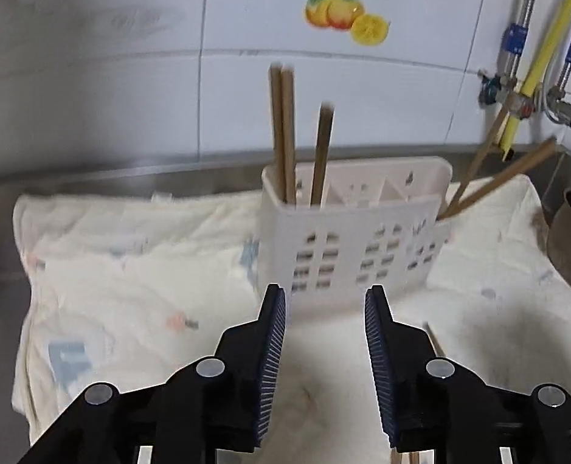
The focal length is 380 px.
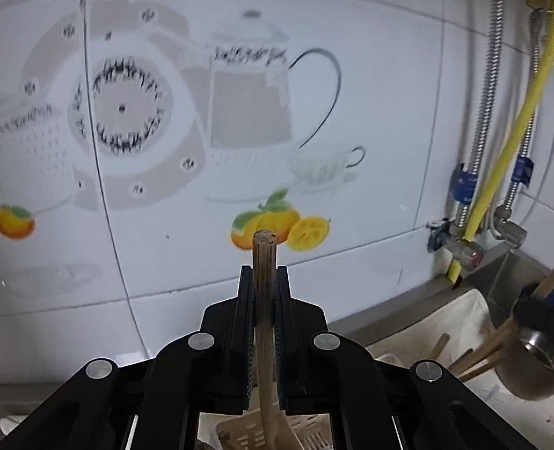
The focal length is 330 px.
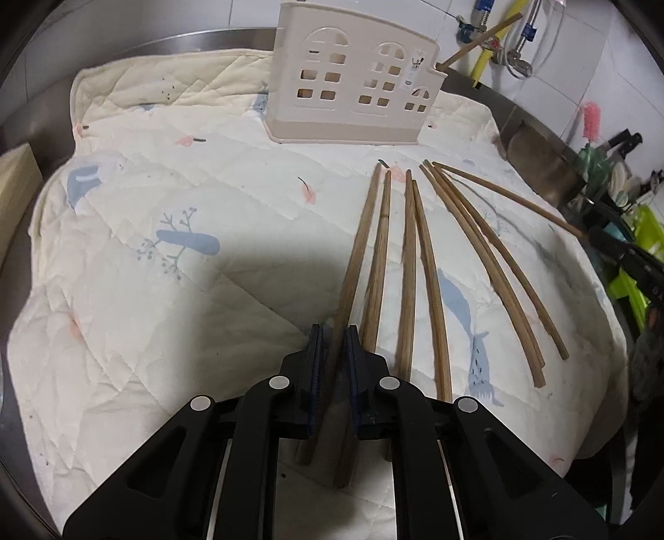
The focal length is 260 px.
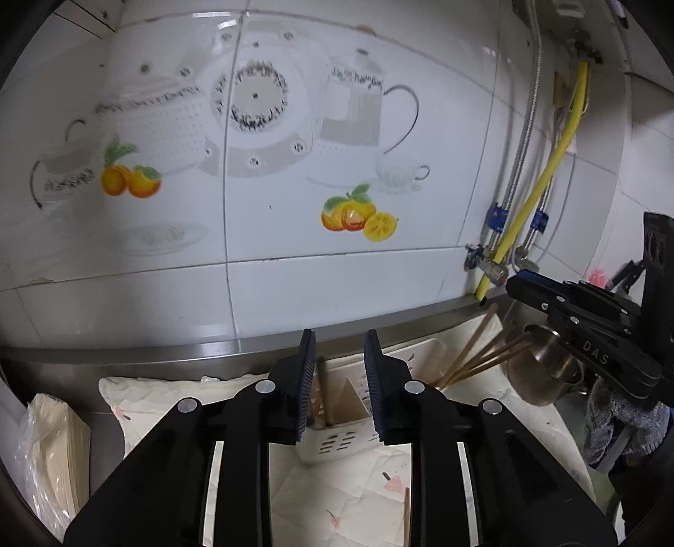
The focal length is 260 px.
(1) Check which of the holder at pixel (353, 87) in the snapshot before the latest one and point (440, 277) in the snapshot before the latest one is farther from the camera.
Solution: My answer is the holder at pixel (353, 87) in the snapshot before the latest one.
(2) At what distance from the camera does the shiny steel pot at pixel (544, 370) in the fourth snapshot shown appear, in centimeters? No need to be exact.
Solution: I'd say 33 cm.
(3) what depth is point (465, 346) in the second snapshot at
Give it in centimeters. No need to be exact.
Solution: The depth is 48 cm.
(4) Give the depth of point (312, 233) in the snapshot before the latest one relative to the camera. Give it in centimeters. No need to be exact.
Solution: Depth: 17 cm.
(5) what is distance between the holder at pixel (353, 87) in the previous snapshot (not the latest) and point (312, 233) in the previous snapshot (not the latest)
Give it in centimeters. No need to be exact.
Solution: Roughly 16 cm in a straight line.
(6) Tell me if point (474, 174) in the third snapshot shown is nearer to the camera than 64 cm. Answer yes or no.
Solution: yes
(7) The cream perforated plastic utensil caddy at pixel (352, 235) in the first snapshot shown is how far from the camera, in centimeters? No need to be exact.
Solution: 30 cm, roughly.
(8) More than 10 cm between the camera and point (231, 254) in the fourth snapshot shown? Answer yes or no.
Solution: yes
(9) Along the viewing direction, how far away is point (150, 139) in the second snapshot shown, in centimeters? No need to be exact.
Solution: Depth: 21 cm.
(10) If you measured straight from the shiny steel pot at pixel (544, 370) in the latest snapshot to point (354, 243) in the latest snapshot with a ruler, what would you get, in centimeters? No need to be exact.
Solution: About 40 cm.
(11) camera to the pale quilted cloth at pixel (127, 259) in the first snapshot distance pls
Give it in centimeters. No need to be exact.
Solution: I'd say 38 cm.
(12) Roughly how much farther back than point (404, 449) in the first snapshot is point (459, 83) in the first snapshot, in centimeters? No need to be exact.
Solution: Point (459, 83) in the first snapshot sits 36 cm further back.
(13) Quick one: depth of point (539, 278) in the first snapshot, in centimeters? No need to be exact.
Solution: 43 cm, roughly.
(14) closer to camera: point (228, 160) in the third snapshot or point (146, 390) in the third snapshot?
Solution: That's point (146, 390) in the third snapshot.
